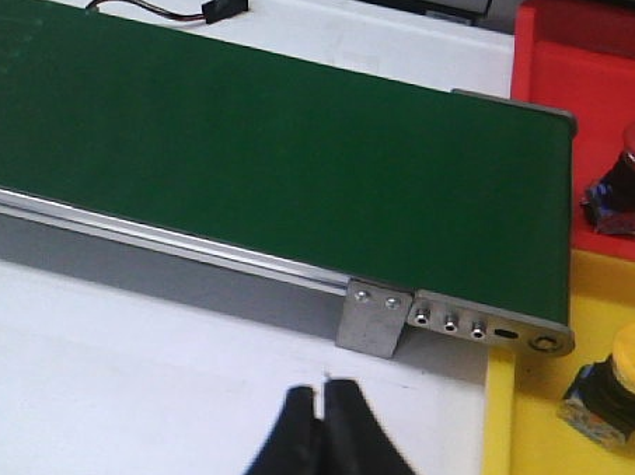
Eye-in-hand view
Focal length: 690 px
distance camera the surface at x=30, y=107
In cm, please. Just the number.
38.8
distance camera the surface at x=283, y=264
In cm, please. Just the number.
34.5
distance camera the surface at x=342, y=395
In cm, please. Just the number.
10.7
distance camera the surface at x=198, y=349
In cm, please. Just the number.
38.7
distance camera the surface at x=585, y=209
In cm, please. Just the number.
45.7
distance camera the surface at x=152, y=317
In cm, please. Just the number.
39.7
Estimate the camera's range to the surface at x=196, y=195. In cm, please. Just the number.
36.2
